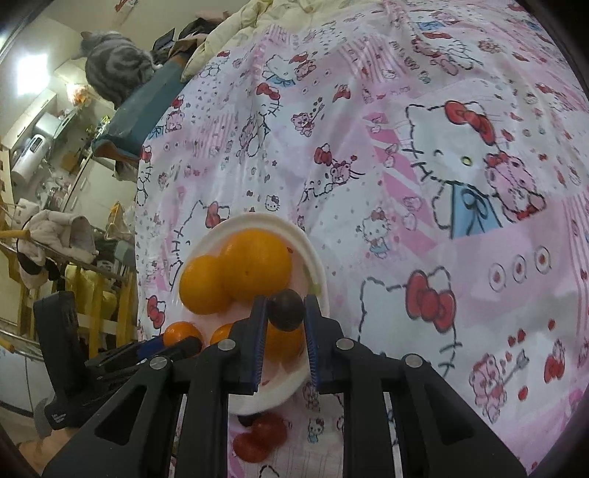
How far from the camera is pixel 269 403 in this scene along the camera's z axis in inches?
5.72

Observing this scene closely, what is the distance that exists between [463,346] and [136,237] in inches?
21.23

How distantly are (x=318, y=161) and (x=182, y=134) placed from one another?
33.3 cm

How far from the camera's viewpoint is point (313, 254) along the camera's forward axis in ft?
0.58

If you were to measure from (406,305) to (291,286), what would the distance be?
0.10m

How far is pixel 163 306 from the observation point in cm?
27.4

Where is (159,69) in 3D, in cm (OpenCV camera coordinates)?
(-38.5, -53.8, 45.8)

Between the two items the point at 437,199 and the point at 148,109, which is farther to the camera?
the point at 148,109

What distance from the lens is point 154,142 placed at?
0.39 meters

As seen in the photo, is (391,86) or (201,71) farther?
(201,71)

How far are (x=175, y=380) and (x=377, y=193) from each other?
0.589 ft

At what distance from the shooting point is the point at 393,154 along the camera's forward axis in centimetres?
16.9

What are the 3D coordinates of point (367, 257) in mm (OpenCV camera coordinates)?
(60, 9, 159)

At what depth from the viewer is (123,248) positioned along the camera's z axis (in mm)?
1587

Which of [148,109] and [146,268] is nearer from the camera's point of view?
[146,268]

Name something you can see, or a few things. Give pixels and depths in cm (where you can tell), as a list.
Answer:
- plate (313, 257): 17.7 cm
- grey striped cat (118, 66)
- small dark round fruit (286, 311): 11.7 cm
- large oranges (254, 265): 17.6 cm

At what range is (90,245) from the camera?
1050mm

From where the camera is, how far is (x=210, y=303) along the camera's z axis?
0.663 feet
